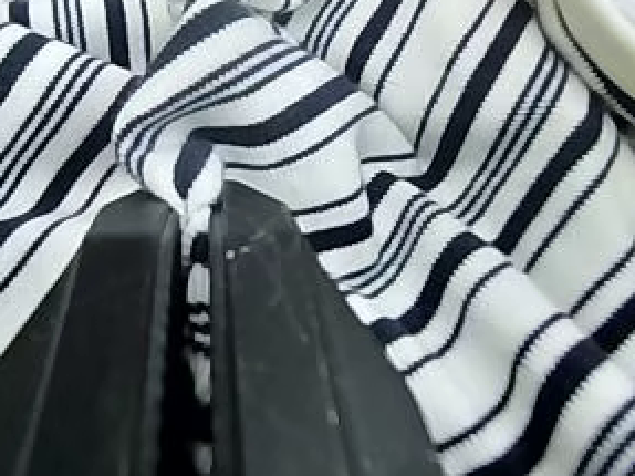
[INFO] the striped cloth @ (233, 98) depth estimate (centimeters): 9.7
[INFO] the surface at (363, 313) depth estimate (centimeters): 9.7
[INFO] the surface at (600, 288) depth estimate (centimeters): 10.7
